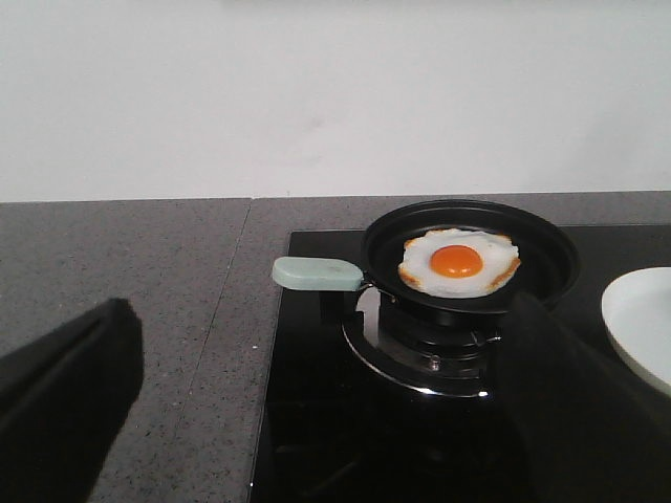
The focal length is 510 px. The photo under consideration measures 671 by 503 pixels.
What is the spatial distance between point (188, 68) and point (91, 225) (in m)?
0.23

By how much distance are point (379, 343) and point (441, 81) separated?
349 mm

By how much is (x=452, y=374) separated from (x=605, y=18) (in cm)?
45.4

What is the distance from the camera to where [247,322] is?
47.3cm

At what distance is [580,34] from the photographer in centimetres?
59.4

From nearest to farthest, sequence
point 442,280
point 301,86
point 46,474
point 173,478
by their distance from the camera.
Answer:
1. point 46,474
2. point 173,478
3. point 442,280
4. point 301,86

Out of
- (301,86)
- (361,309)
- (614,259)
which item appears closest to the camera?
(361,309)

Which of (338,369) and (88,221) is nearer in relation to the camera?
(338,369)

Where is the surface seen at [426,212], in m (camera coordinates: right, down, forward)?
(0.082, -0.015, 0.471)

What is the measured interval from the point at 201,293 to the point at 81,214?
263 millimetres

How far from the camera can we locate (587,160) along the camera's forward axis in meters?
0.68

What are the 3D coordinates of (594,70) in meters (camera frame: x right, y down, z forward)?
(0.307, -0.187, 0.615)

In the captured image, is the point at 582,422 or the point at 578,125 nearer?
the point at 582,422

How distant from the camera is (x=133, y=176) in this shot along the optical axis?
26.97 inches

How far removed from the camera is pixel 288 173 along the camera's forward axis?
0.68 metres

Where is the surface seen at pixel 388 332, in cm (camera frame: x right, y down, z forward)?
(4.4, 8.8, 43.1)

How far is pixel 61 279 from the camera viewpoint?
0.54 m

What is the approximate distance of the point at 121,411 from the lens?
0.291ft

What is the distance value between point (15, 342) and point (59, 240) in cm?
18.0

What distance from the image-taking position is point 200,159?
67.4 cm

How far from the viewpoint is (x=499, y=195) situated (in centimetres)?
69.4

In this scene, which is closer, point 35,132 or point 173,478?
point 173,478

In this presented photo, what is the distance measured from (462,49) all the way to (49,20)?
0.47 m
